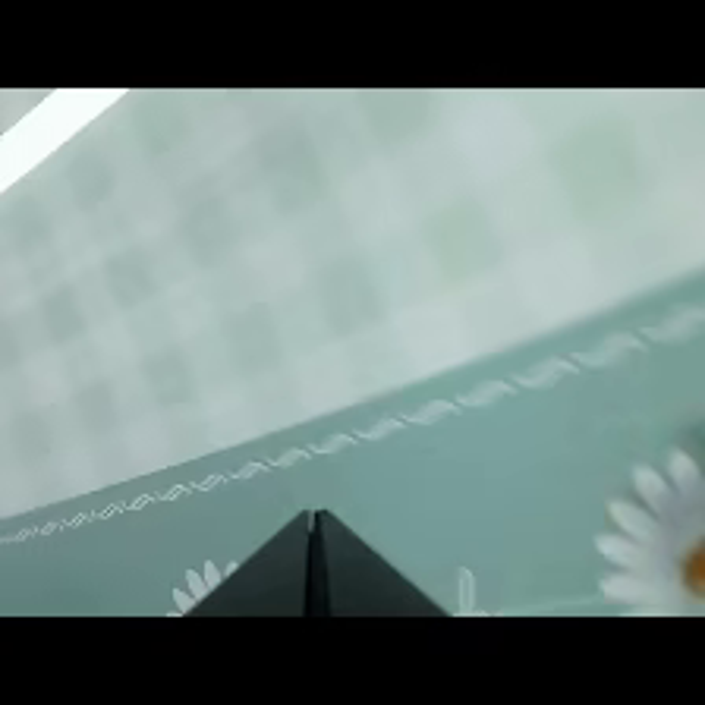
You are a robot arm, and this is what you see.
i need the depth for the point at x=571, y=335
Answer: Approximately 15.1 inches
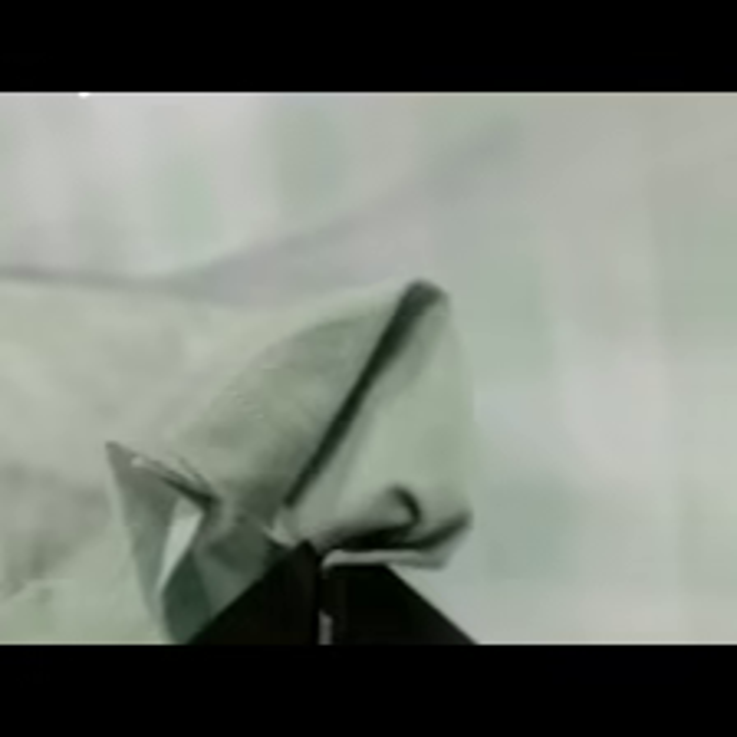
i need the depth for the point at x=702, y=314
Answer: Approximately 10.2 inches
